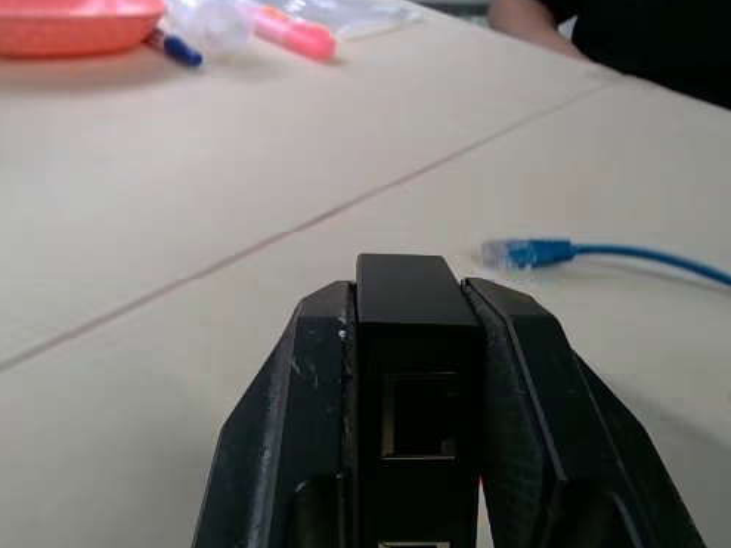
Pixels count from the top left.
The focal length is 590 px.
From where the picture was taken, the small black box near [420, 374] is about 3.0 inches away.
Seen from the camera, the point at [541, 426] lies at a depth of 2.4 inches.
Between the point at [514, 344] and the point at [310, 25], the one that lies farther from the camera is the point at [310, 25].
Looking through the camera, the point at [451, 312] is about 3.1 inches away.
From the look of it, the point at [492, 418] is 2.9 inches from the camera.
